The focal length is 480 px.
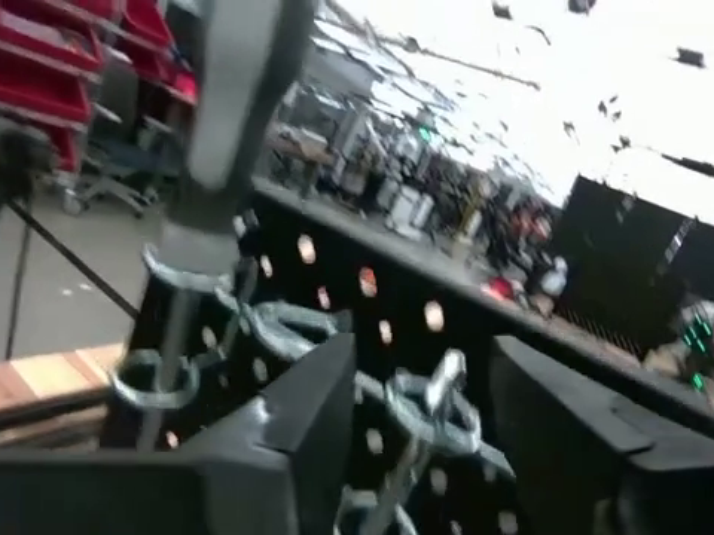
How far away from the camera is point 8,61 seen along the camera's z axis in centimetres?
273.4

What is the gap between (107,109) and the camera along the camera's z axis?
11.052 feet

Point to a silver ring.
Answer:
[427, 394]

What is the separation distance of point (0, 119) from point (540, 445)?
57.9cm

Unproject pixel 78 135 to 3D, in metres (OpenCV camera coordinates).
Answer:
(-1.798, -0.850, 3.145)

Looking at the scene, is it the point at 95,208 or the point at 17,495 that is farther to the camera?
the point at 95,208

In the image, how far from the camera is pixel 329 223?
195 millimetres

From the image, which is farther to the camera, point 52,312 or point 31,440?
point 52,312

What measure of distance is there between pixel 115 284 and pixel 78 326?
49.3 centimetres

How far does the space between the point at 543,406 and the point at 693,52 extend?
3.548 meters

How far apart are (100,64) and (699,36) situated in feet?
13.139

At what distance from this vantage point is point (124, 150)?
3571 millimetres

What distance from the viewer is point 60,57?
9.408 ft

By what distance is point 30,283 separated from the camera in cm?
230.3

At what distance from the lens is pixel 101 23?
2.972 metres

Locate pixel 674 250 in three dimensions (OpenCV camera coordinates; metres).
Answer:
(2.414, -0.130, 3.521)

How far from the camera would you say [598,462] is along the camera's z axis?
61 millimetres
